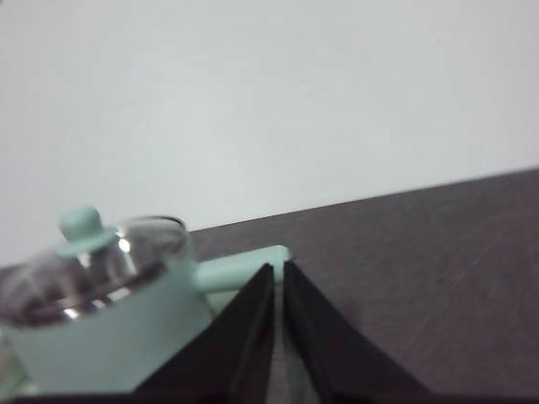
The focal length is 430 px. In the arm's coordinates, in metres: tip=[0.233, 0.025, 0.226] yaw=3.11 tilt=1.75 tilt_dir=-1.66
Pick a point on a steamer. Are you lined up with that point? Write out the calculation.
Steamer: at (108, 329)
Going straight down, the gripper lands: below the picture
Error right in the picture ≈ -0.147 m
Error up in the picture ≈ 0.164 m
Picture right, in the arm's axes = (cos(yaw), sin(yaw)) = (cos(3.11), sin(3.11)) = (-1.000, 0.032)
Picture up, in the arm's axes = (-sin(yaw), cos(yaw)) = (-0.032, -1.000)
Move = error right * picture right + error up * picture up = -0.147 * (-1.000, 0.032) + 0.164 * (-0.032, -1.000) = (0.142, -0.169) m
Target = tip + move = (0.233, 0.025) + (0.142, -0.169) = (0.375, -0.144) m
Distance to move = sqrt(0.142^2 + (-0.169)^2) = 0.221 m
Lined up (within 0.02 m)? 0.221 >= 0.02, so no
